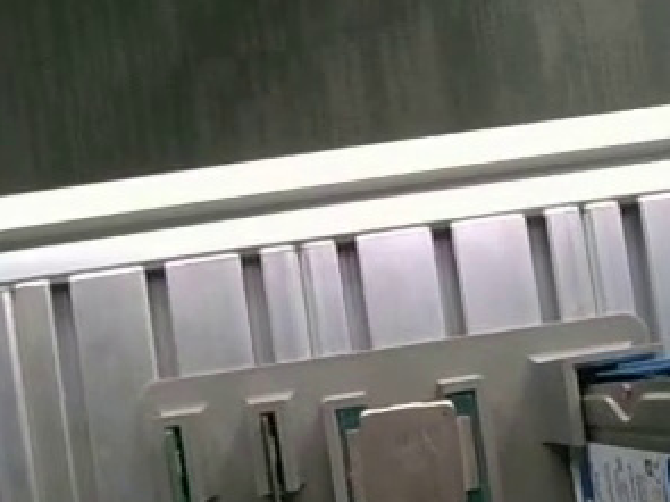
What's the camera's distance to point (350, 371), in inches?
~14.2 in.
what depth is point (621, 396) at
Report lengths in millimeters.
~284 mm.
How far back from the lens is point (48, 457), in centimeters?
~36.0 cm.
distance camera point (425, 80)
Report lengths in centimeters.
~127.4 cm.
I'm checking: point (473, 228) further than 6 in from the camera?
Yes.
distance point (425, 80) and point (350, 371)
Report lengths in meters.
~0.964 m.
